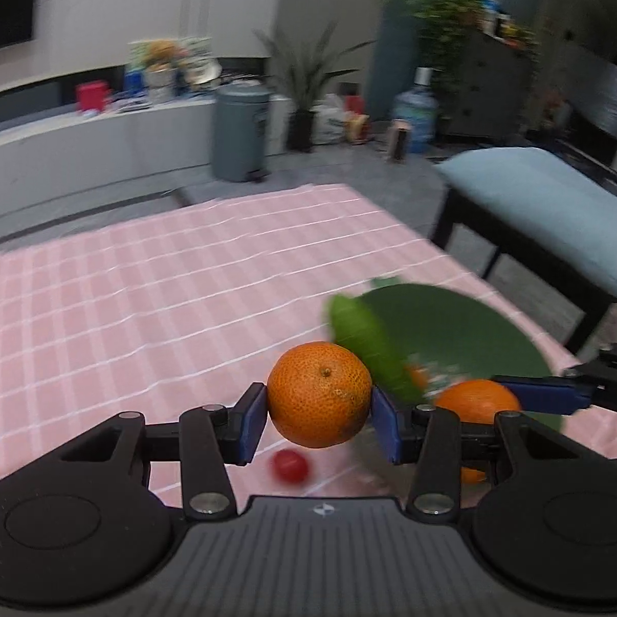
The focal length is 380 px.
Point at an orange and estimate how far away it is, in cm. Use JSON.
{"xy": [320, 395], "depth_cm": 13.6}
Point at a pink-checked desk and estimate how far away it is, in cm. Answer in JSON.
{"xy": [116, 292], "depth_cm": 38.1}
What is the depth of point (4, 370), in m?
0.271
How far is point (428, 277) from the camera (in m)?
0.500
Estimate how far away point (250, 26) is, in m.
1.543
